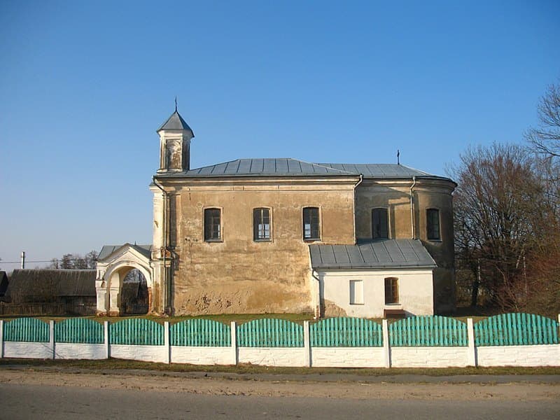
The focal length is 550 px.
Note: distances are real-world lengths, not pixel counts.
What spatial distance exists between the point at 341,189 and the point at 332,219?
149cm

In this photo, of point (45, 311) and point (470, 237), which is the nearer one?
point (470, 237)

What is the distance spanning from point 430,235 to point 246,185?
9.69m

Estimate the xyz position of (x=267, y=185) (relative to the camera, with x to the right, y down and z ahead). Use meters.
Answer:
(-0.61, -1.17, 25.89)

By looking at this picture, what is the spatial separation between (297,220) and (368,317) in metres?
5.60

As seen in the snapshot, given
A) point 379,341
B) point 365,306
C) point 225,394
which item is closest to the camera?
point 225,394

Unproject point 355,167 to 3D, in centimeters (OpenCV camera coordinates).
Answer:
(409, -230, 2986)

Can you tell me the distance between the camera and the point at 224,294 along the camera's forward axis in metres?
25.1

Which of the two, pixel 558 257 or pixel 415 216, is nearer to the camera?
pixel 558 257

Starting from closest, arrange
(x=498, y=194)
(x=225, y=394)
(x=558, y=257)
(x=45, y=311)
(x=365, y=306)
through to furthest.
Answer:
(x=225, y=394)
(x=558, y=257)
(x=365, y=306)
(x=498, y=194)
(x=45, y=311)

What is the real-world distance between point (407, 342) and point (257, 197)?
1432 centimetres

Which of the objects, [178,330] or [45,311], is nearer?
[178,330]

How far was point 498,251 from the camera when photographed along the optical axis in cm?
3228

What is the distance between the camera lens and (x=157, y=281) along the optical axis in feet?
83.9

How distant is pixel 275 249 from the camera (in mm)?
25484

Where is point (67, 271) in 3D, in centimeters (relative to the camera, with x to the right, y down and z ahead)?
(-1951, 563, 5047)

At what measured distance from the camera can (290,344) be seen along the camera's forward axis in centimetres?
1289

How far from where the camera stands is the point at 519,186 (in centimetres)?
3066

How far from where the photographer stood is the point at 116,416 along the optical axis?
8.31m

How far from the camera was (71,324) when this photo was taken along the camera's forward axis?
47.4ft

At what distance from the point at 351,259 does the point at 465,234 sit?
1417 centimetres

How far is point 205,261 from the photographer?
2538 centimetres

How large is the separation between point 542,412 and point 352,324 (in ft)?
16.5
